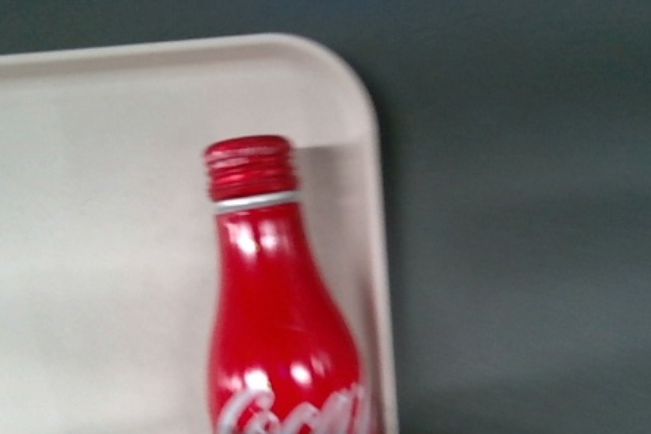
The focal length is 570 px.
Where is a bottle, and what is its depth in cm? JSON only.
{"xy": [288, 405], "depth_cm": 17.3}
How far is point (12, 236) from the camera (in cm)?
21.2
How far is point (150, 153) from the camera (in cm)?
20.9
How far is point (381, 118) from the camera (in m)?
0.210
